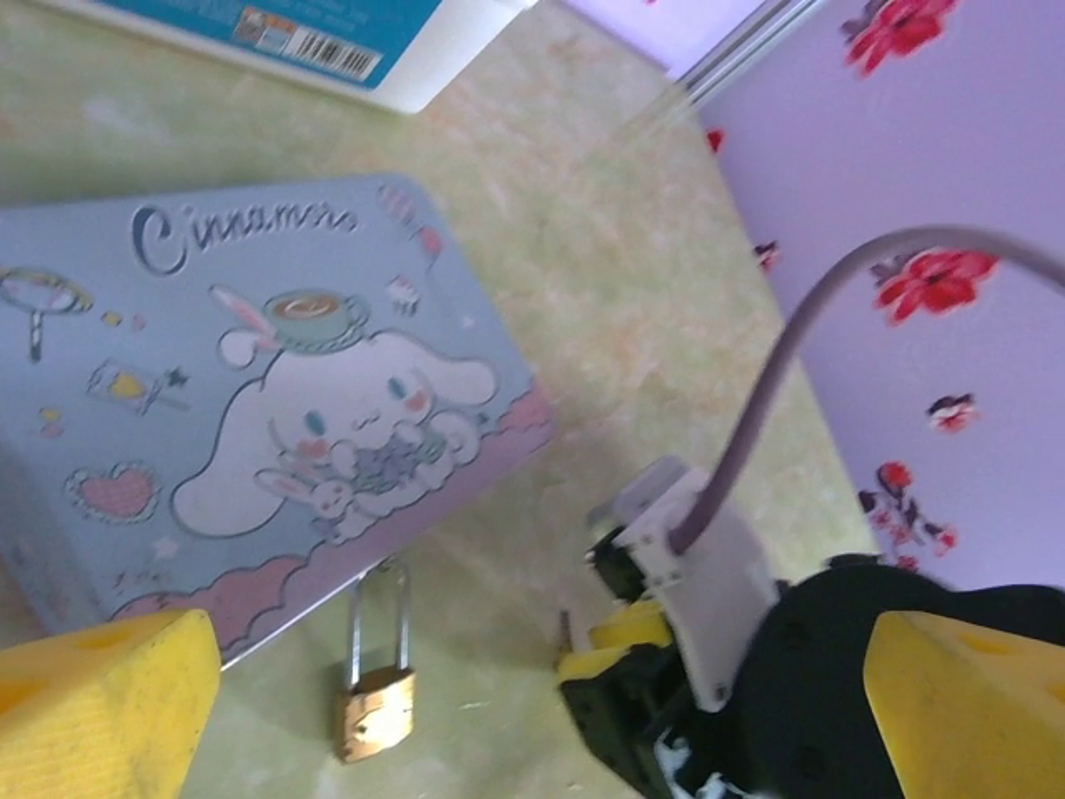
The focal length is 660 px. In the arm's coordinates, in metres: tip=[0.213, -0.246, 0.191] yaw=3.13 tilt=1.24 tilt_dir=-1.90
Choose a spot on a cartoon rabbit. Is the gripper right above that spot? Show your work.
Cartoon rabbit: pixel (341, 400)
Going straight down, the gripper lands at: (169, 727)
Gap right in the image ~ 0.003 m
Gap up in the image ~ 0.089 m
Image right, in the arm's axes = (cos(yaw), sin(yaw)) = (cos(3.13), sin(3.13)) = (-1.000, 0.012)
Image up, in the arm's axes = (-sin(yaw), cos(yaw)) = (-0.012, -1.000)
Move = gap right * image right + gap up * image up = 0.003 * (-1.000, 0.012) + 0.089 * (-0.012, -1.000) = (-0.004, -0.089) m
New position = tip + move = (0.213, -0.246) + (-0.004, -0.089) = (0.209, -0.335) m
Distance to move = sqrt((-0.004)**2 + (-0.089)**2) = 0.089 m
Lined up (within 0.02 m)? 0.089 >= 0.02, so no
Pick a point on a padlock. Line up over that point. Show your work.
Padlock: pixel (375, 698)
Going straight down, the gripper lands at: (169, 727)
Gap right in the image ~ 0.060 m
Gap up in the image ~ 0.015 m
Image right, in the arm's axes = (cos(yaw), sin(yaw)) = (cos(3.13), sin(3.13)) = (-1.000, 0.012)
Image up, in the arm's axes = (-sin(yaw), cos(yaw)) = (-0.012, -1.000)
Move = gap right * image right + gap up * image up = 0.060 * (-1.000, 0.012) + 0.015 * (-0.012, -1.000) = (-0.060, -0.014) m
New position = tip + move = (0.213, -0.246) + (-0.060, -0.014) = (0.153, -0.260) m
Distance to move = sqrt((-0.060)**2 + (-0.014)**2) = 0.062 m
Lined up to begin with (within 0.02 m)? 0.062 >= 0.02, so no
